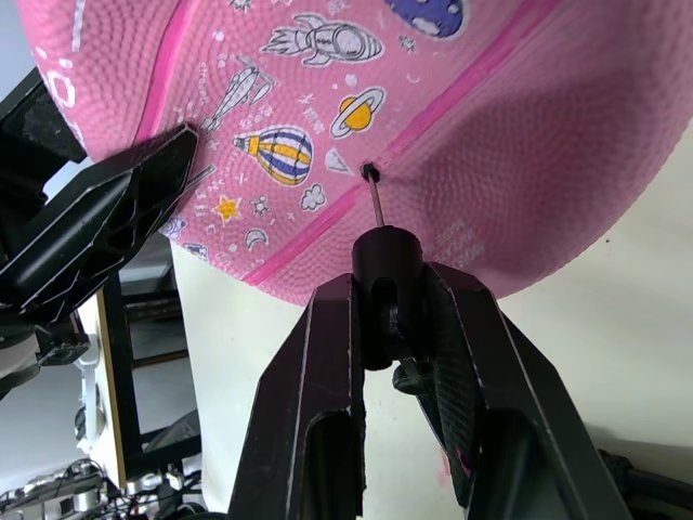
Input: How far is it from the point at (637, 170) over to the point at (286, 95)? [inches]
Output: 3.3 in.
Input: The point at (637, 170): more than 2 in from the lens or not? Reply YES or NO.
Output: YES.
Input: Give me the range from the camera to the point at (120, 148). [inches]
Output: 4.6 in.
